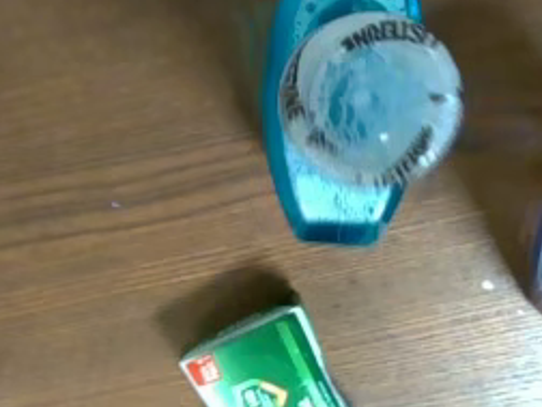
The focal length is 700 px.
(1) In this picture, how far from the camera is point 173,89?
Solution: 0.295 m
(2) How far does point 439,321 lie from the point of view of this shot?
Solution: 0.312 m
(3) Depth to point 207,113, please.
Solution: 0.297 m
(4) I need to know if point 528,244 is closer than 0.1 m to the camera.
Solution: nope
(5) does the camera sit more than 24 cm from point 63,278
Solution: yep
